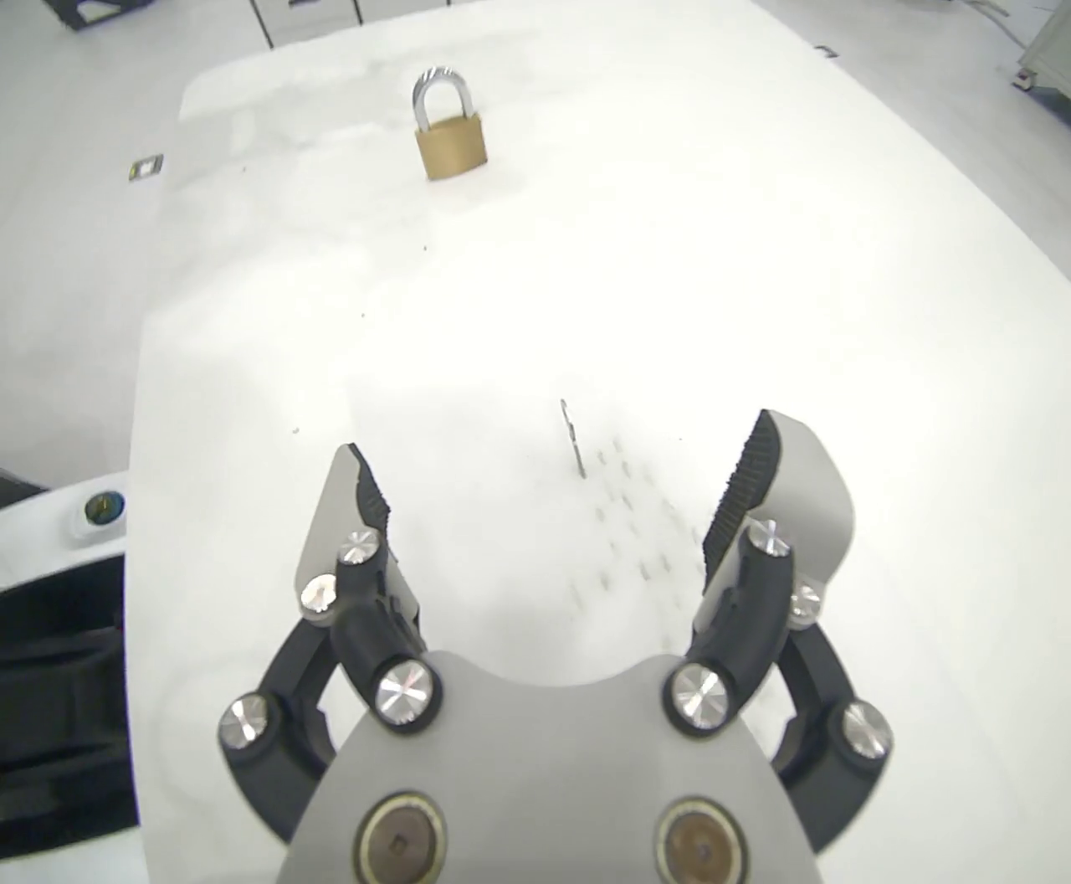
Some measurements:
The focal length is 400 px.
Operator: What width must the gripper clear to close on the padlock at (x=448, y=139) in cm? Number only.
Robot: 4.3
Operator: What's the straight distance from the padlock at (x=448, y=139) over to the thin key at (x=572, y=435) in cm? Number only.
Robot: 22.2
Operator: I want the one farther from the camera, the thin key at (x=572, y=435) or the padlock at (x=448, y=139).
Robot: padlock
